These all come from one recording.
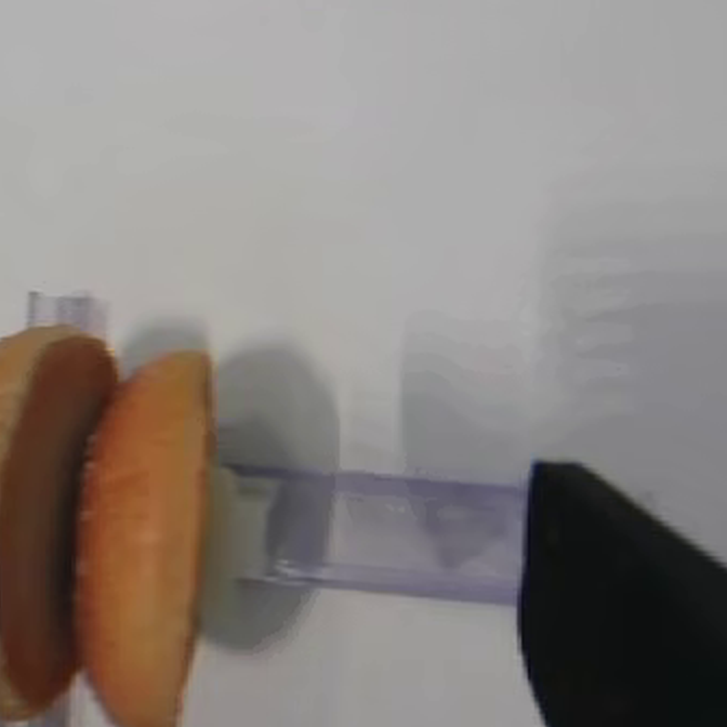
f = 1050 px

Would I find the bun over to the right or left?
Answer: left
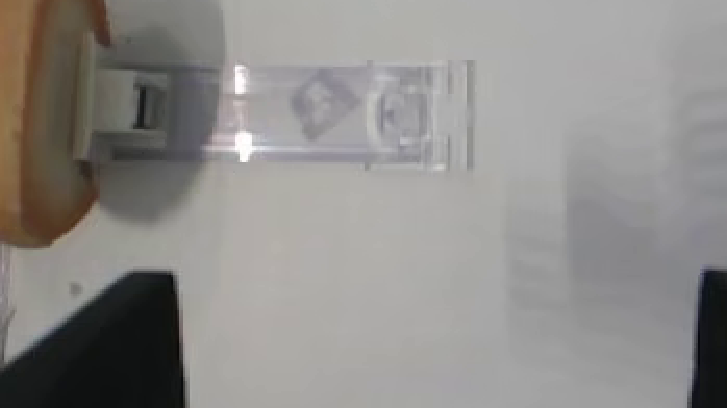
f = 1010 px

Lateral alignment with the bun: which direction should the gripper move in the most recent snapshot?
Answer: left
